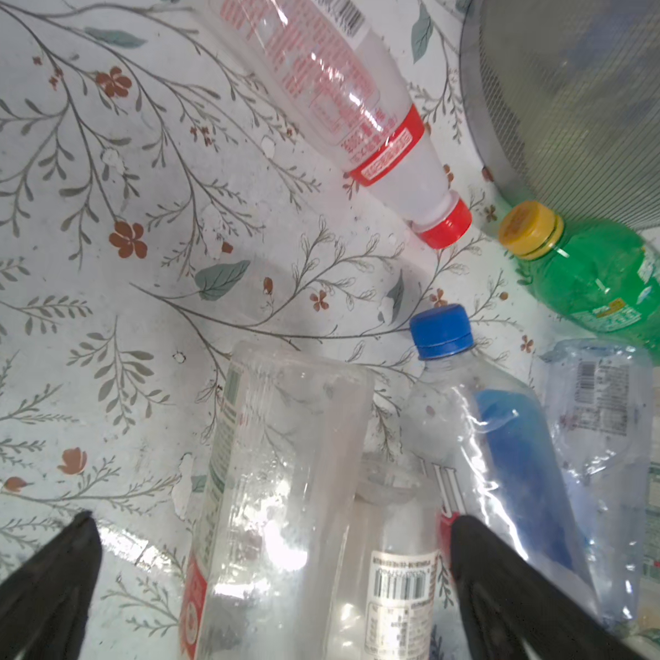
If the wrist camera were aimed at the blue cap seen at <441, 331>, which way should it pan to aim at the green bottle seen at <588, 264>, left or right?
right

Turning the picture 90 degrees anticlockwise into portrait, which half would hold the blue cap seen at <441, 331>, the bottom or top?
top

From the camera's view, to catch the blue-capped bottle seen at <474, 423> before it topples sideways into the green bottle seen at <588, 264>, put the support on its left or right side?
right

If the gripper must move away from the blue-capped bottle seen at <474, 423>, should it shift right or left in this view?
left

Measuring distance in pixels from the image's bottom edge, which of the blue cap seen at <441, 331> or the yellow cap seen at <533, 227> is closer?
the blue cap

